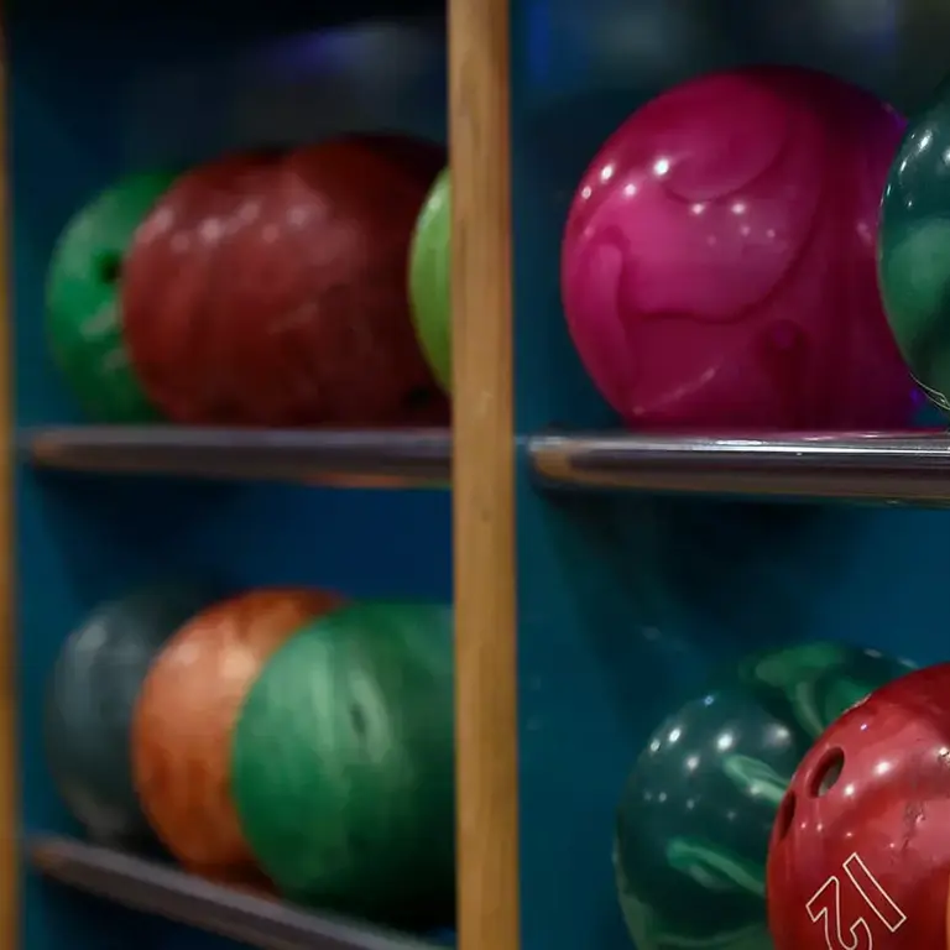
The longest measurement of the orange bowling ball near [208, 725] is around 0.20 m.
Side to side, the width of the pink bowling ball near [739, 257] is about 0.23 m.
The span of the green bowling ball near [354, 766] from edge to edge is 0.22 m.
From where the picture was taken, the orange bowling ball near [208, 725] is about 2.31 m away.
